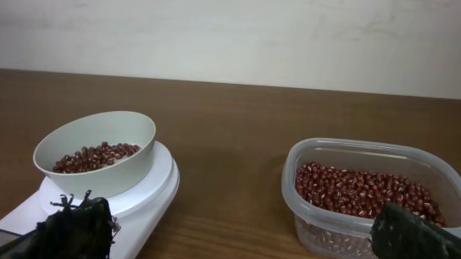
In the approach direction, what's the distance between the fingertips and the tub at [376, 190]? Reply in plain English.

The along-axis distance from the fingertips to the tub at [376, 190] works out to 5.9 inches.

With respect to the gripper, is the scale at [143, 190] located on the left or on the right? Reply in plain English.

To grasp the scale at [143, 190], the jaws have to slide left.

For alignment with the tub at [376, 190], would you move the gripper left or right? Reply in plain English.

The lateral correction needed for the tub at [376, 190] is to the right.

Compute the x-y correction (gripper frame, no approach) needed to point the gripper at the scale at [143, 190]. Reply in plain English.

In the gripper's own frame, pointing the fingers straight at the scale at [143, 190] calls for a shift of 4.3 inches left and 4.9 inches down.

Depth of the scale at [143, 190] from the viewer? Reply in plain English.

The range from the camera to the scale at [143, 190] is 11.5 inches.

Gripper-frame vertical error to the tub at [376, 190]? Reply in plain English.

The gripper's vertical error to the tub at [376, 190], expressed in its own frame, is 4.5 inches down.

